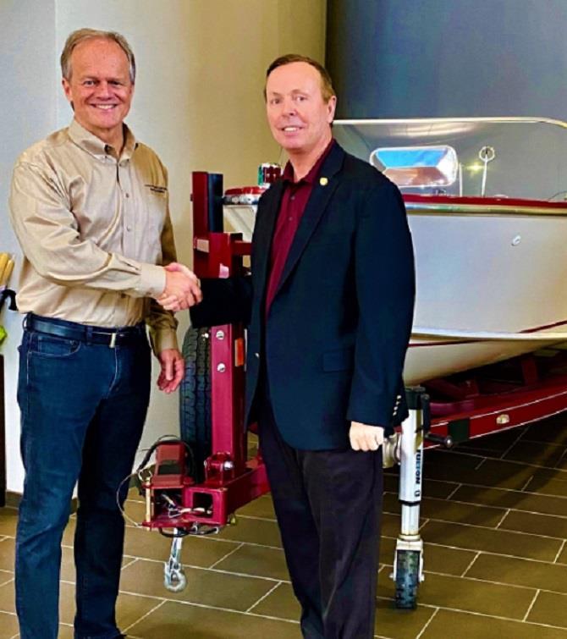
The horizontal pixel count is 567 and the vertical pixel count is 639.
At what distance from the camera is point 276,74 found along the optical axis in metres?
2.18

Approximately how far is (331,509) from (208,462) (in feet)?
2.52

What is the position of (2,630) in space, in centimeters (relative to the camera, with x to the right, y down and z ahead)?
(-84, 93, 288)

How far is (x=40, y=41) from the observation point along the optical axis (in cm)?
358

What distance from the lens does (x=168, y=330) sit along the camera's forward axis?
266 cm

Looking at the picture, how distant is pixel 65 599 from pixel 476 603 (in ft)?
4.38

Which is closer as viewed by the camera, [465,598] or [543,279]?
[465,598]

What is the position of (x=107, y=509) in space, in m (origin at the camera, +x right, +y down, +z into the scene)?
(-0.48, 0.51, 2.60)

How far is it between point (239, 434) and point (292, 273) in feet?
3.10

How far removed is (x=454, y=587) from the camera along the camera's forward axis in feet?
10.7

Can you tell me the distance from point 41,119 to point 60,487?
5.69ft

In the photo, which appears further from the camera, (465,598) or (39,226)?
(465,598)

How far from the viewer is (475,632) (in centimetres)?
291

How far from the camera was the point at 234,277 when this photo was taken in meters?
2.61

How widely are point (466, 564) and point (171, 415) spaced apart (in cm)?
164

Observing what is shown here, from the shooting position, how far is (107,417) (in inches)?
98.7

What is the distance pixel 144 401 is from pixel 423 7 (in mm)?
4192

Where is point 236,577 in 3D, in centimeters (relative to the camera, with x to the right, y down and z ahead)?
(-16, 89, 332)

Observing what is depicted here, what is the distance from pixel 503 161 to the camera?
168 inches

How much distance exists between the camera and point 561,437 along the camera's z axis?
17.6 ft

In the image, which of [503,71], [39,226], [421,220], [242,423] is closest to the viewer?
[39,226]

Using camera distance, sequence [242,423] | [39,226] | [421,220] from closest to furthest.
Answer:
[39,226] → [242,423] → [421,220]

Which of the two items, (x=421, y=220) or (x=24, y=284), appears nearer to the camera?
(x=24, y=284)
